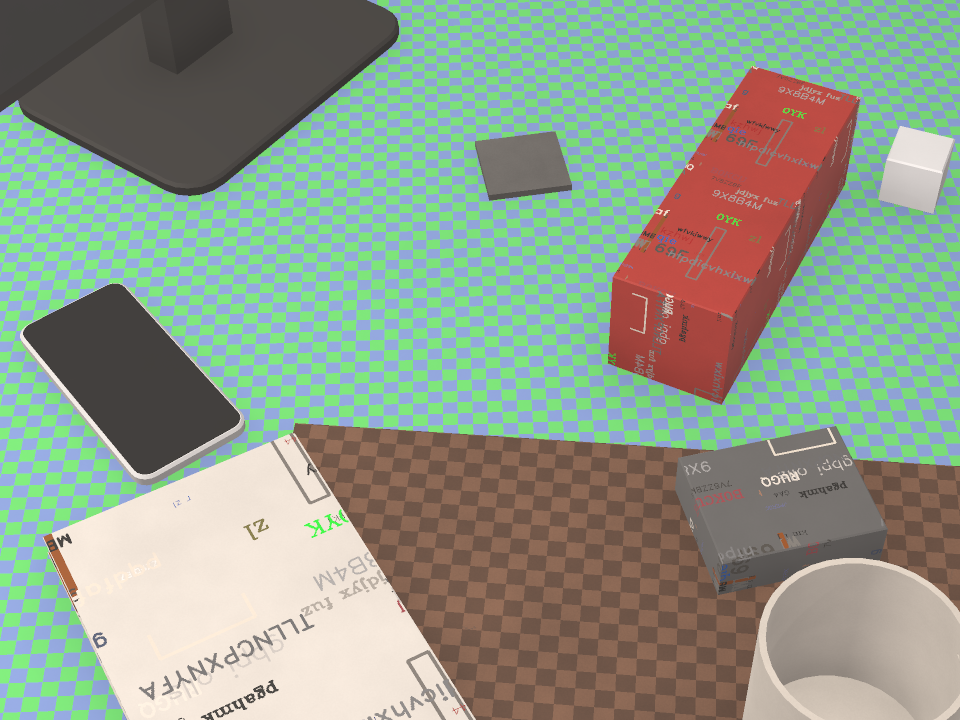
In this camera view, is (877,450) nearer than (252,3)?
Yes

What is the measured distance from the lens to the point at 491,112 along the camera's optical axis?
1.123 meters

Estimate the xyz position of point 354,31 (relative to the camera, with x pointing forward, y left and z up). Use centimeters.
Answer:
(116.8, 8.5, 22.1)

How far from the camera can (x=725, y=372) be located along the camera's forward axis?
3.051 feet

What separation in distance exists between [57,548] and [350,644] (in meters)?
0.162

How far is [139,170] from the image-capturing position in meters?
1.078

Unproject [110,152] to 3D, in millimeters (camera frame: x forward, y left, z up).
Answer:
(1088, 232, 130)

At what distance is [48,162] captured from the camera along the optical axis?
1.097 metres

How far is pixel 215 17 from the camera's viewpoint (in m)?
1.146

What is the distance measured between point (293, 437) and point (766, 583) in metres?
0.258

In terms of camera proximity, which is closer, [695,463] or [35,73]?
[695,463]

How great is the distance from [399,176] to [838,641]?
0.429 metres

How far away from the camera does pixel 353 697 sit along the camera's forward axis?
0.811 metres

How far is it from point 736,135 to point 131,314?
36.2 centimetres

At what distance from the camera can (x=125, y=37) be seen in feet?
3.830

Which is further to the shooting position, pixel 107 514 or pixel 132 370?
pixel 132 370

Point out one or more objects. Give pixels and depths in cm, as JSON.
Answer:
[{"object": "tile", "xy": [523, 165], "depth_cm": 108.0}, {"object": "box", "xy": [777, 508], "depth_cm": 86.5}]

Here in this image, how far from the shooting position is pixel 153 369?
964 millimetres
